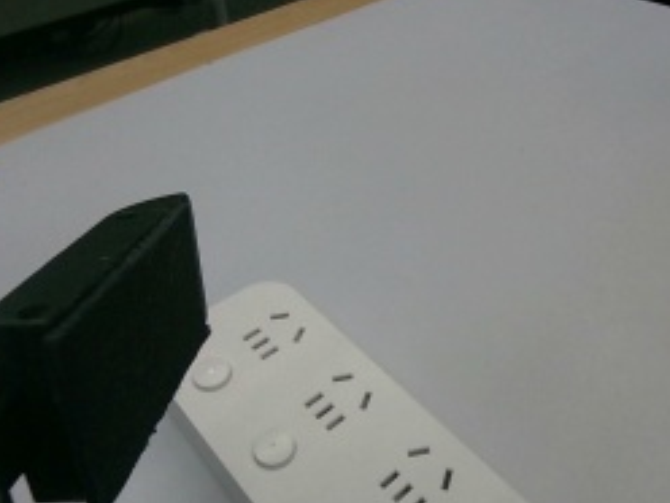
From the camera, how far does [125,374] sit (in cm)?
7.8

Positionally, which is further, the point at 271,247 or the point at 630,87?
the point at 630,87

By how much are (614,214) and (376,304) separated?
0.525 ft

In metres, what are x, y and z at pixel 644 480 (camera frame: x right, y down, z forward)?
(0.122, 0.091, 0.219)

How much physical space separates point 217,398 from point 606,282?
205 millimetres

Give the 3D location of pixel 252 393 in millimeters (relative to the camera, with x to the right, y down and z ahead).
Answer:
(-31, 54, 229)

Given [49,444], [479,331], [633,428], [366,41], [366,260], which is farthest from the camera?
[366,41]

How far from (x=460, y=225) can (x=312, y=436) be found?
17.2 cm

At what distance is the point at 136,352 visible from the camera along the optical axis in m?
0.081

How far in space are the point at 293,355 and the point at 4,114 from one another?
0.389 metres

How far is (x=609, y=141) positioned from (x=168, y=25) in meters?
2.482

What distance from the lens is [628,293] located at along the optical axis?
0.953 ft

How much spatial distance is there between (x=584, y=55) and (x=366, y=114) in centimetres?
21.8

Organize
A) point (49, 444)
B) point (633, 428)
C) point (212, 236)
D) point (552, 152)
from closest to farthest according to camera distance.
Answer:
point (49, 444) < point (633, 428) < point (212, 236) < point (552, 152)

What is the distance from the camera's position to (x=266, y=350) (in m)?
0.244

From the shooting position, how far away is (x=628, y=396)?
0.247m

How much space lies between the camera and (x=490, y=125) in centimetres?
42.1

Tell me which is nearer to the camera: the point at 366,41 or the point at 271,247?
the point at 271,247

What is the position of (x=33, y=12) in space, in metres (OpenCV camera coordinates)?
(-0.890, -0.714, 1.859)

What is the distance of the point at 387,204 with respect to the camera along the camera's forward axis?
1.184ft

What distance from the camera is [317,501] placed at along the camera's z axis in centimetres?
19.6

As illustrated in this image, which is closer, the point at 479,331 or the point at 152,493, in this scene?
the point at 152,493

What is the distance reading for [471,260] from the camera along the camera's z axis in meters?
0.318
